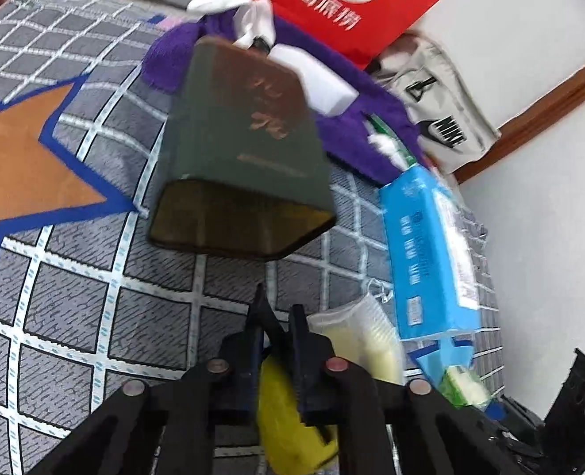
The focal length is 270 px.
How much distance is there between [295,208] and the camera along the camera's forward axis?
0.11 meters

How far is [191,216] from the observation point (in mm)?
105

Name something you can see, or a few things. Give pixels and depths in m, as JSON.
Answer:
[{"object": "dark green box", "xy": [243, 149], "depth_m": 0.100}, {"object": "yellow soft ball", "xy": [288, 432], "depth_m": 0.092}]

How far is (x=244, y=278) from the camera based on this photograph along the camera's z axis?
14.8cm

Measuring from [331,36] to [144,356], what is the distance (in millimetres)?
428

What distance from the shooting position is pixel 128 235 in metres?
0.12

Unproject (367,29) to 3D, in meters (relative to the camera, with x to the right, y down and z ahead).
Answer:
(0.115, -0.303, 0.301)

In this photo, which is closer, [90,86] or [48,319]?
[48,319]

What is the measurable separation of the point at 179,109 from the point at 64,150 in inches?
3.01

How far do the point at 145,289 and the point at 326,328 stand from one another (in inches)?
3.73

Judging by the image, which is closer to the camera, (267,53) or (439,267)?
(439,267)

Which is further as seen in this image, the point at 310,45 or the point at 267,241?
the point at 310,45

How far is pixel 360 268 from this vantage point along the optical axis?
0.21 m

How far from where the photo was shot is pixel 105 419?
0.04m

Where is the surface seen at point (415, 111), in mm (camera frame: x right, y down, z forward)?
(219, -221, 407)

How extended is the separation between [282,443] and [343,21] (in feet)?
1.48

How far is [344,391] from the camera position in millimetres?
67

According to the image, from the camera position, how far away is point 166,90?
0.17 metres
